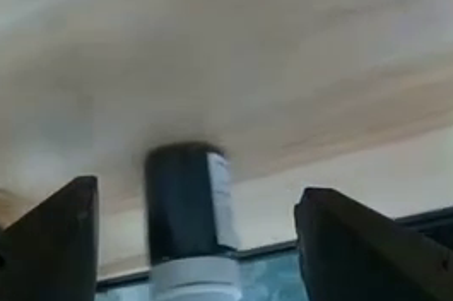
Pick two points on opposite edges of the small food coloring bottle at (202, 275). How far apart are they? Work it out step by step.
True span ≈ 1.5 cm
Edge pixels: (151, 278), (238, 273)
Span in the image = √((238 - 151)² + (278 - 273)²) = 87 px
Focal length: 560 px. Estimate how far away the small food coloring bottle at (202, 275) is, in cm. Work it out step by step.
Depth = focal length × true span / span in the image = 560 × 1.5 / 87 = 9.7 cm
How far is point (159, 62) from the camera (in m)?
0.084
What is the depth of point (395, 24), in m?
0.080
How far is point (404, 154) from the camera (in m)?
0.123
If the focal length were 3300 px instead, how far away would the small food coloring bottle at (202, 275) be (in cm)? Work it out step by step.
Depth = focal length × true span / span in the image = 3300 × 1.5 / 87 = 56.9 cm
